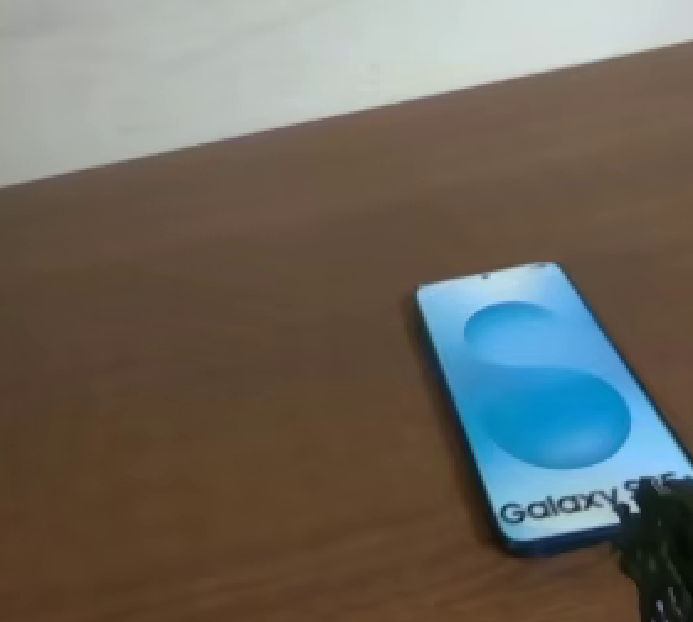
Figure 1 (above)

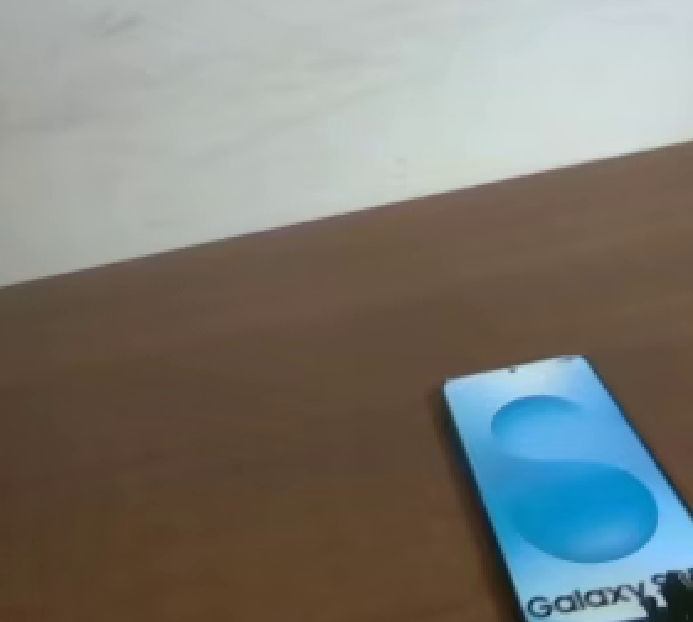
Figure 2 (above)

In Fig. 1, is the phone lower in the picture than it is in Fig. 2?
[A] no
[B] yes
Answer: A
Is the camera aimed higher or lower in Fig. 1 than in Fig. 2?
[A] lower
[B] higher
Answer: A
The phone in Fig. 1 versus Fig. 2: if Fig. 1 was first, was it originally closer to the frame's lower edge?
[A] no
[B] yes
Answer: A
